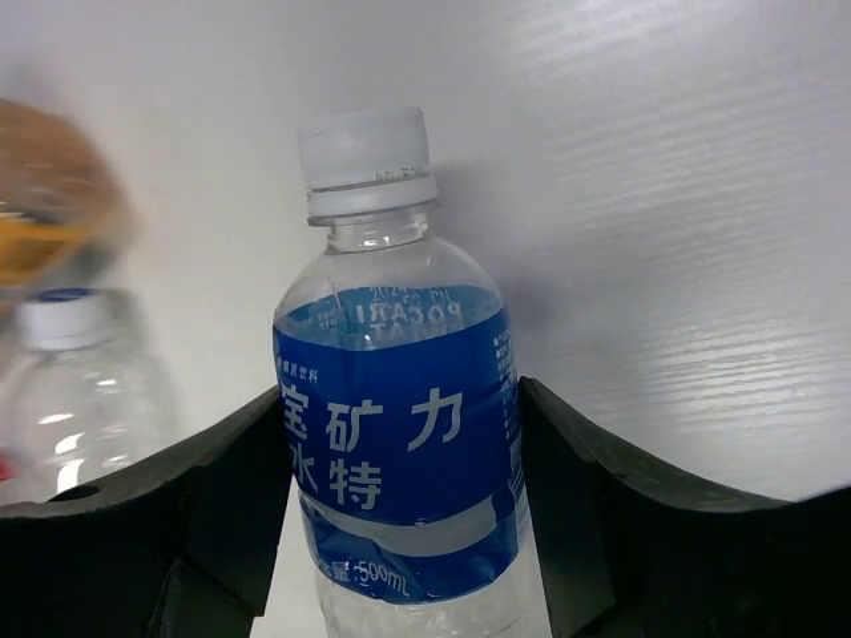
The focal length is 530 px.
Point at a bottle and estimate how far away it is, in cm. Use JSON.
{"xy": [394, 359], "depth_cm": 10.6}
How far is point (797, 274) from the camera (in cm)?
16.7
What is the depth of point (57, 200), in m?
0.203
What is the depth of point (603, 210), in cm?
18.0
